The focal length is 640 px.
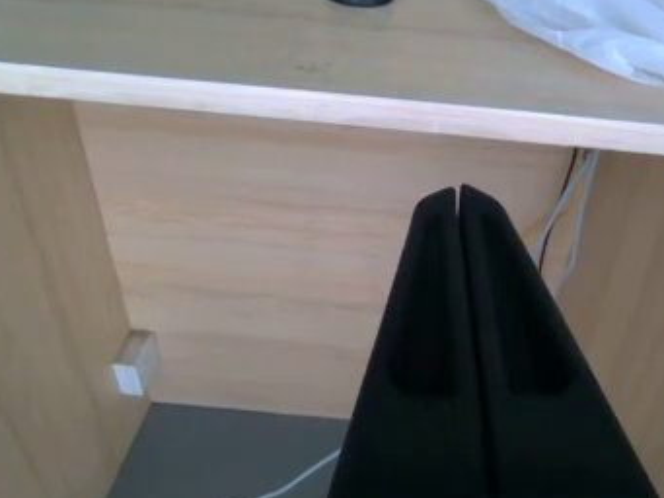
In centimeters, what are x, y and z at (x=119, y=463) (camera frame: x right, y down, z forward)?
(-39.2, 40.3, 123.7)

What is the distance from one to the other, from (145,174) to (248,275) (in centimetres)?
23.7

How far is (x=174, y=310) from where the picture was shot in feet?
3.85

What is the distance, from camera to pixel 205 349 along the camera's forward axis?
1.24 m

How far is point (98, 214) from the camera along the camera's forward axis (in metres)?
1.04

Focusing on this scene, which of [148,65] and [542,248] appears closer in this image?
[148,65]

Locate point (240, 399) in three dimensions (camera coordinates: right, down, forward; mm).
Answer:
(-183, 312, 1331)

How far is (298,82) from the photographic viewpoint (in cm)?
35.4

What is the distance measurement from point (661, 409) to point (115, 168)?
811 millimetres

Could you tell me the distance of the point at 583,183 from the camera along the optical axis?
0.81 metres

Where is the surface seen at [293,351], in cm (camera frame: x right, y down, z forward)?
(-7.0, 19.4, 120.6)

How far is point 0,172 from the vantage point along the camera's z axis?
2.647 ft

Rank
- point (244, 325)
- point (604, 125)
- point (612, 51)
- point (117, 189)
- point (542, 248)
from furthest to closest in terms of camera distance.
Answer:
point (244, 325) → point (117, 189) → point (542, 248) → point (612, 51) → point (604, 125)

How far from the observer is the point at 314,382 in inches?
49.58

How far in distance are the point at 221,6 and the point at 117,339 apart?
83.5 centimetres

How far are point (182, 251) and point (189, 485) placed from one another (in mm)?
457

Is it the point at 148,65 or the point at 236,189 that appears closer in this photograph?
the point at 148,65

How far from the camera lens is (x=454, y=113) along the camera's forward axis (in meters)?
0.34

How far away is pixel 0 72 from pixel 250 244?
0.68 m

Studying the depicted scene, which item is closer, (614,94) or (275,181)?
(614,94)

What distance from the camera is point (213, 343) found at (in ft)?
4.00

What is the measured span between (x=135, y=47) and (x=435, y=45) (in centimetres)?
18.6

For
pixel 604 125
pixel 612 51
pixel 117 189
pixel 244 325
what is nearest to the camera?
pixel 604 125
